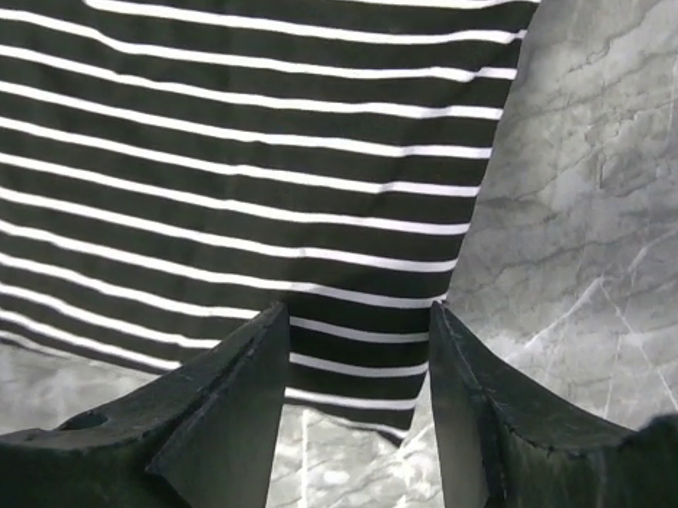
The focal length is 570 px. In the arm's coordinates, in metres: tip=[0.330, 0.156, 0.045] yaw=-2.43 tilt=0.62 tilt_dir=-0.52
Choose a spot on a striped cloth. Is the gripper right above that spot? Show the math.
Striped cloth: pixel (186, 116)
Going straight down, the gripper lands at: (372, 297)
Offset right in the image ≈ -0.054 m
Offset up in the image ≈ 0.051 m
Image right, in the arm's axes = (cos(yaw), sin(yaw)) = (cos(-2.43), sin(-2.43)) = (-0.757, -0.653)
Image up, in the arm's axes = (-sin(yaw), cos(yaw)) = (0.653, -0.757)
Move = offset right × image right + offset up × image up = -0.054 × (-0.757, -0.653) + 0.051 × (0.653, -0.757) = (0.074, -0.003) m
Goal = tip + move = (0.330, 0.156) + (0.074, -0.003) = (0.404, 0.153) m
Length of the move = √(0.074² + (-0.003)²) = 0.074 m
Lined up (within 0.02 m)? 0.074 ≥ 0.02, so no
